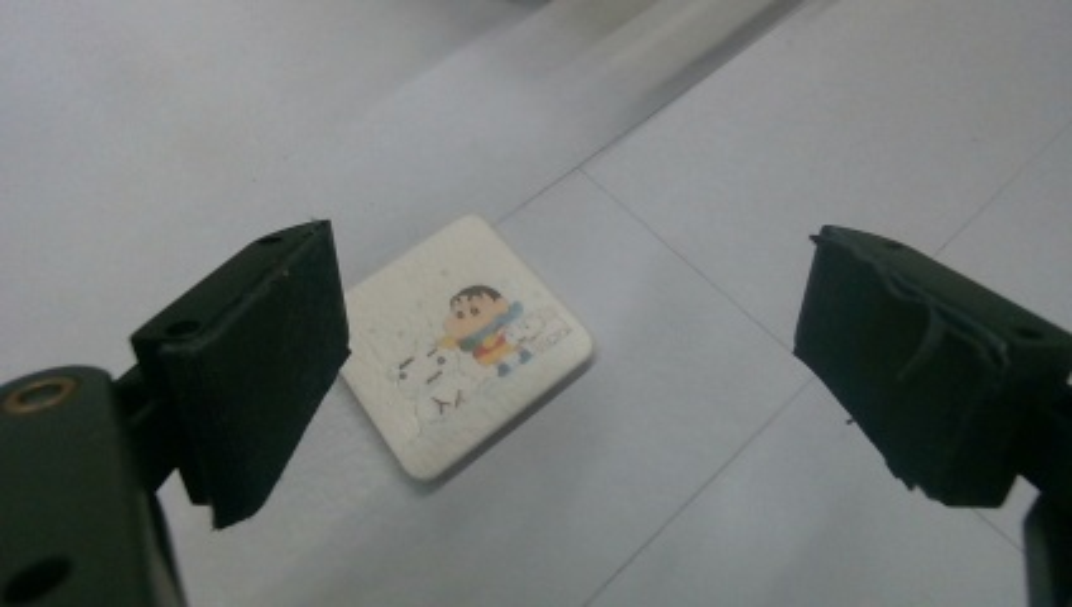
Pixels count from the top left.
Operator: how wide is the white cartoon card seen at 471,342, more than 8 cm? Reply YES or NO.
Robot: NO.
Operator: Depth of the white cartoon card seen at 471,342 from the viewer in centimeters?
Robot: 14.5 cm.
